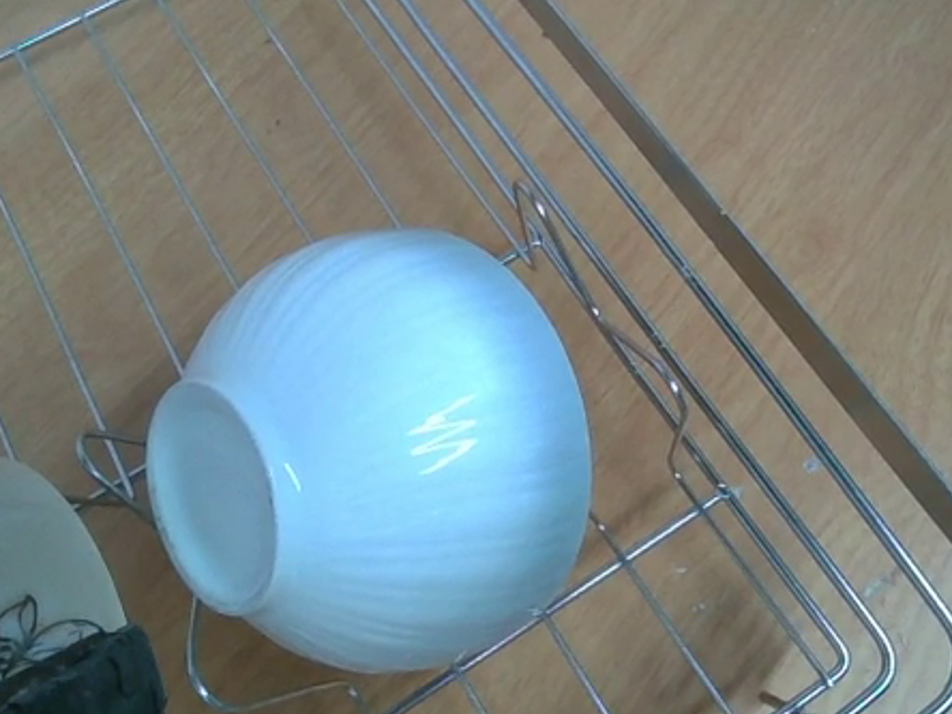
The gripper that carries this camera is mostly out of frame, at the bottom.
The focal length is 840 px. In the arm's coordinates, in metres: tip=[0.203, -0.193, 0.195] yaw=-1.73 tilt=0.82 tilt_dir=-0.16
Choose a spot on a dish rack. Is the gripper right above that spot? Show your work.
Dish rack: pixel (258, 67)
Where the gripper would land: (551, 702)
Offset right in the image ≈ -0.128 m
Offset up in the image ≈ 0.252 m
Image right, in the arm's axes = (cos(yaw), sin(yaw)) = (cos(-1.73), sin(-1.73)) = (-0.159, -0.987)
Image up, in the arm's axes = (-sin(yaw), cos(yaw)) = (0.987, -0.159)
Move = offset right * image right + offset up * image up = -0.128 * (-0.159, -0.987) + 0.252 * (0.987, -0.159) = (0.269, 0.086) m
Goal = tip + move = (0.203, -0.193) + (0.269, 0.086) = (0.472, -0.107) m
Distance to move = sqrt(0.269^2 + 0.086^2) = 0.282 m
Lined up (within 0.02 m)? 0.282 >= 0.02, so no
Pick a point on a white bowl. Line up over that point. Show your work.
White bowl: pixel (372, 464)
Where the gripper would land: (551, 702)
Offset right in the image ≈ -0.038 m
Offset up in the image ≈ 0.045 m
Image right, in the arm's axes = (cos(yaw), sin(yaw)) = (cos(-1.73), sin(-1.73)) = (-0.159, -0.987)
Image up, in the arm's axes = (-sin(yaw), cos(yaw)) = (0.987, -0.159)
Move = offset right * image right + offset up * image up = -0.038 * (-0.159, -0.987) + 0.045 * (0.987, -0.159) = (0.050, 0.030) m
Goal = tip + move = (0.203, -0.193) + (0.050, 0.030) = (0.253, -0.163) m
Distance to move = sqrt(0.050^2 + 0.030^2) = 0.058 m
Lined up to begin with (within 0.02 m)? 0.058 >= 0.02, so no
